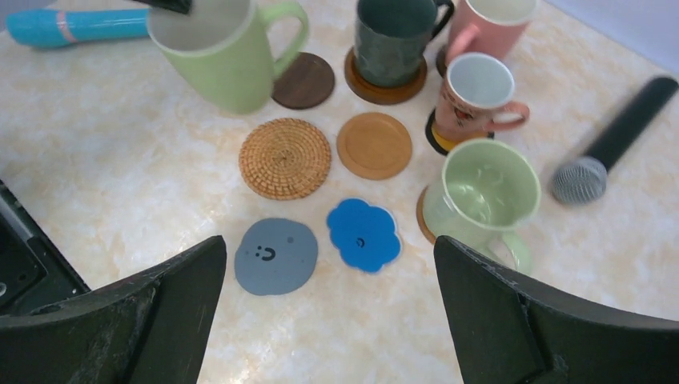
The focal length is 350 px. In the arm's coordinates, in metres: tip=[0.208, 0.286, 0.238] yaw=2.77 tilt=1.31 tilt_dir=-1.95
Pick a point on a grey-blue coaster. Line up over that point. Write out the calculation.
Grey-blue coaster: pixel (276, 254)
Where the gripper would land: (325, 308)
Error right in the image ≈ -0.053 m
Error up in the image ≈ 0.054 m
Image right, in the arm's axes = (cos(yaw), sin(yaw)) = (cos(2.77), sin(2.77)) = (-0.932, 0.363)
Image up, in the arm's axes = (-sin(yaw), cos(yaw)) = (-0.363, -0.932)
Move = error right × image right + error up × image up = -0.053 × (-0.932, 0.363) + 0.054 × (-0.363, -0.932) = (0.030, -0.070) m
Target = tip + move = (0.208, 0.286) + (0.030, -0.070) = (0.238, 0.216) m
Distance to move = √(0.030² + (-0.070)²) = 0.076 m
Lined up before the move (within 0.02 m)? 0.076 ≥ 0.02, so no
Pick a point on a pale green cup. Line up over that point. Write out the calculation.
Pale green cup: pixel (222, 43)
Where the gripper would land: (325, 308)
Error right in the image ≈ -0.078 m
Error up in the image ≈ 0.155 m
Image right, in the arm's axes = (cos(yaw), sin(yaw)) = (cos(2.77), sin(2.77)) = (-0.932, 0.363)
Image up, in the arm's axes = (-sin(yaw), cos(yaw)) = (-0.363, -0.932)
Move = error right × image right + error up × image up = -0.078 × (-0.932, 0.363) + 0.155 × (-0.363, -0.932) = (0.016, -0.173) m
Target = tip + move = (0.208, 0.286) + (0.016, -0.173) = (0.224, 0.113) m
Distance to move = √(0.016² + (-0.173)²) = 0.174 m
Lined up before the move (within 0.02 m)? 0.174 ≥ 0.02, so no
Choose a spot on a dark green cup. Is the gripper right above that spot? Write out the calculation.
Dark green cup: pixel (397, 26)
Where the gripper would land: (325, 308)
Error right in the image ≈ 0.080 m
Error up in the image ≈ 0.322 m
Image right, in the arm's axes = (cos(yaw), sin(yaw)) = (cos(2.77), sin(2.77)) = (-0.932, 0.363)
Image up, in the arm's axes = (-sin(yaw), cos(yaw)) = (-0.363, -0.932)
Move = error right × image right + error up × image up = 0.080 × (-0.932, 0.363) + 0.322 × (-0.363, -0.932) = (-0.191, -0.271) m
Target = tip + move = (0.208, 0.286) + (-0.191, -0.271) = (0.017, 0.015) m
Distance to move = √((-0.191)² + (-0.271)²) = 0.332 m
Lined up (within 0.02 m)? 0.332 ≥ 0.02, so no
